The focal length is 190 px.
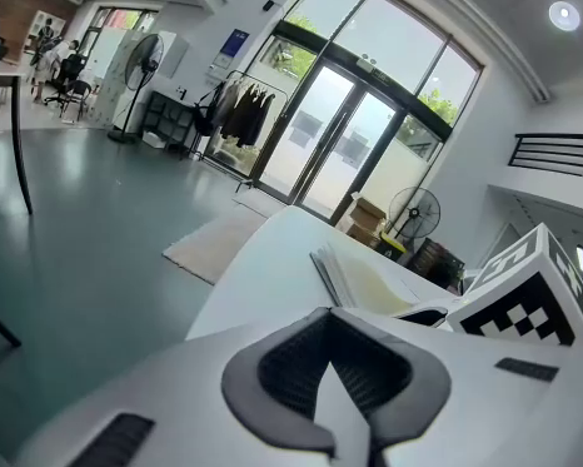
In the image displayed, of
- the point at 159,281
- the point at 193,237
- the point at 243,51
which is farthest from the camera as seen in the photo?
the point at 243,51

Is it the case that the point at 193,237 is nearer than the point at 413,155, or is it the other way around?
the point at 193,237

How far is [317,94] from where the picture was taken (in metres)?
2.501

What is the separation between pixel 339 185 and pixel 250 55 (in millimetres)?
2555

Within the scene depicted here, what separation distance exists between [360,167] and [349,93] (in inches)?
48.21

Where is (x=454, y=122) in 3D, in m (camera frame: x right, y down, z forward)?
(2.793, -1.949, 2.204)

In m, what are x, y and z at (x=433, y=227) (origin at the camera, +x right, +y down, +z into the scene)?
(2.348, -0.068, 2.604)

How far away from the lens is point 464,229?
2.639m

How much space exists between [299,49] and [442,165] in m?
3.031

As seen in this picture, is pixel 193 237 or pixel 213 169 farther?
pixel 213 169

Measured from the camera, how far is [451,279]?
2.273m

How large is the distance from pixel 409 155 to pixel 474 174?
1299 mm

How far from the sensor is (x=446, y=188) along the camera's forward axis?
2448 millimetres

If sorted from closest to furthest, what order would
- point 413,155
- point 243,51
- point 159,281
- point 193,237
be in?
point 159,281, point 193,237, point 243,51, point 413,155

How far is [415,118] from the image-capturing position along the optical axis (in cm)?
234.0

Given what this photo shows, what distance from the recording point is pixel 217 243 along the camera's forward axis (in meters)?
1.508

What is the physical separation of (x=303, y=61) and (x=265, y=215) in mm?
2514

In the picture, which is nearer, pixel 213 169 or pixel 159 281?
pixel 159 281

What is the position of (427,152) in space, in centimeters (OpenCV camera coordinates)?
(229.7, -139.6, 253.8)

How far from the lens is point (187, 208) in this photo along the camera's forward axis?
1.719 m

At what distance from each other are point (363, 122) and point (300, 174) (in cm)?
134.0

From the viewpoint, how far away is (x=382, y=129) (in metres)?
2.549

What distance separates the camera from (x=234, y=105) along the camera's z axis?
2263 millimetres
